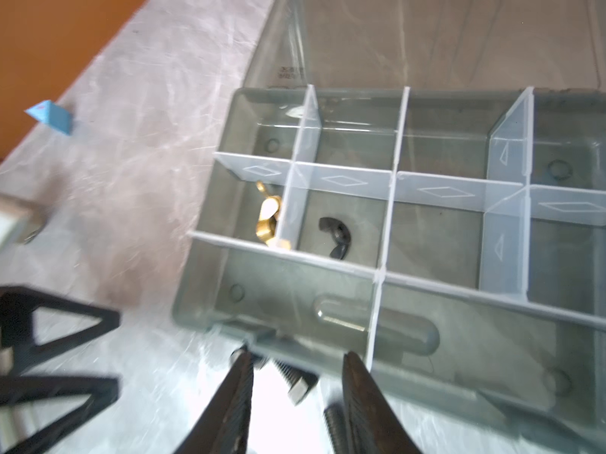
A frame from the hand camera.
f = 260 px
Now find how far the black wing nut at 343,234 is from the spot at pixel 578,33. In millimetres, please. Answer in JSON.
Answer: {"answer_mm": 254}
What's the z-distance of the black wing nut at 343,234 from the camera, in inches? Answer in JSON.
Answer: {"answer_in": 8.6}
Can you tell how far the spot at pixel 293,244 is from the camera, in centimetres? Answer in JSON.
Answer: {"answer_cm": 21.9}
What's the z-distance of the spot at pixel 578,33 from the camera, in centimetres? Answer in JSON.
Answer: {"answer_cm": 21.6}
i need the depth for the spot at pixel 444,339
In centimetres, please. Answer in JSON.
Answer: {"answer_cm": 19.2}
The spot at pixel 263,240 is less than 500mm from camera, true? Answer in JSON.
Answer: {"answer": true}
